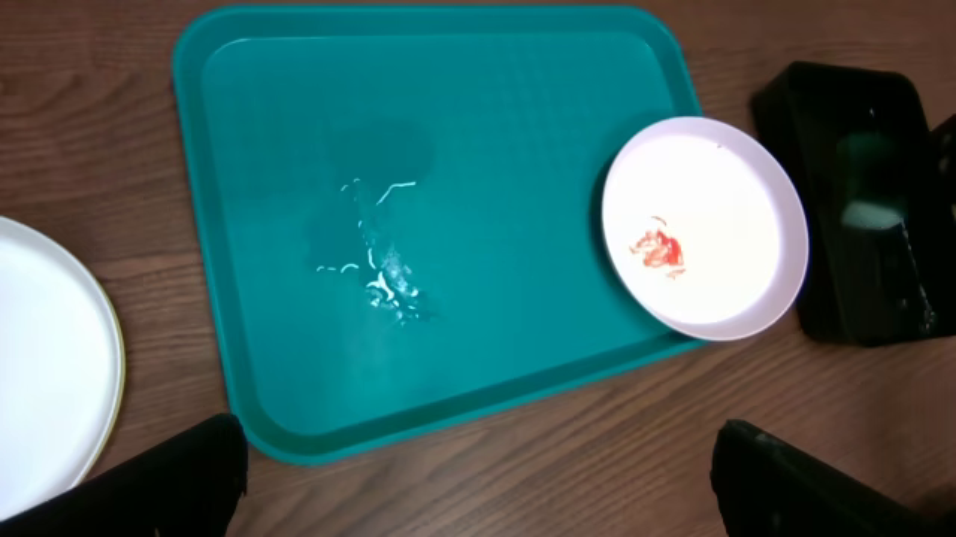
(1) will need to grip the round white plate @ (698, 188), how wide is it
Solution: 18.6 centimeters
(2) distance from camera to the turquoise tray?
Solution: 35.7 centimeters
